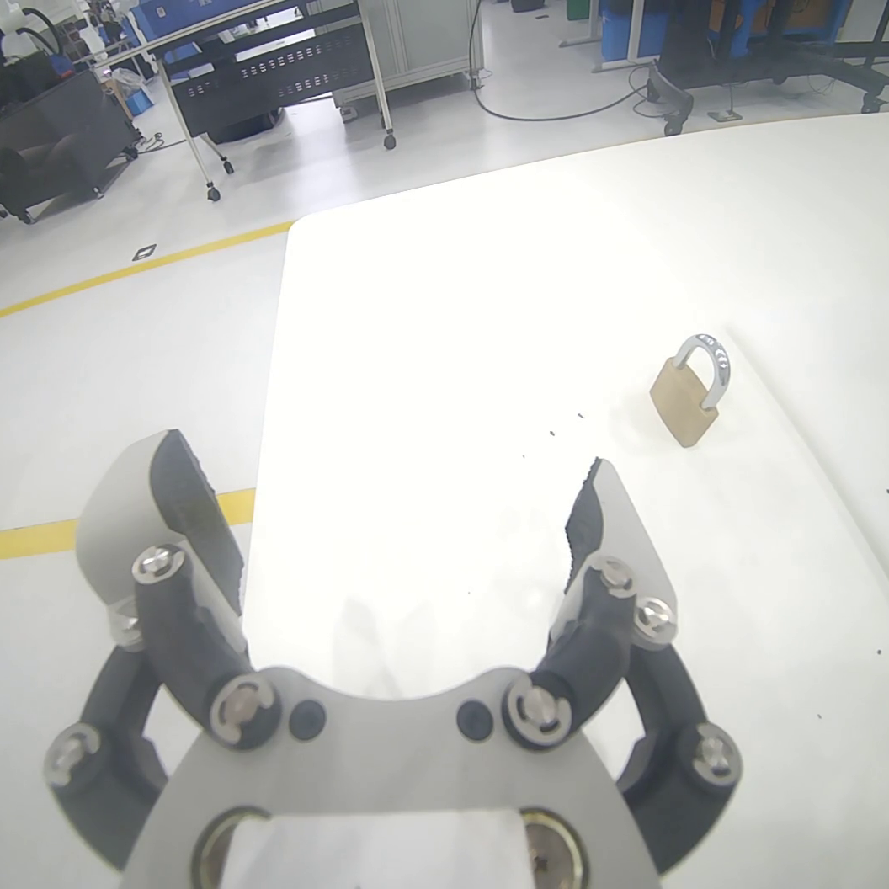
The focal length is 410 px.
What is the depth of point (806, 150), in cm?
37.1
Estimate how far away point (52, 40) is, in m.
2.720
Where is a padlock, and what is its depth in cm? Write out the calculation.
Location: (685, 402)
Opposite edges: (666, 360), (717, 411)
Size in the image = √((717 - 666)² + (411 - 360)²) = 72 px
Real size ≈ 4.3 cm
Distance from the camera = focal length × real size / size in the image = 410 × 4.3 / 72 = 24.5 cm
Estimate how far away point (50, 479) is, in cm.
129.9
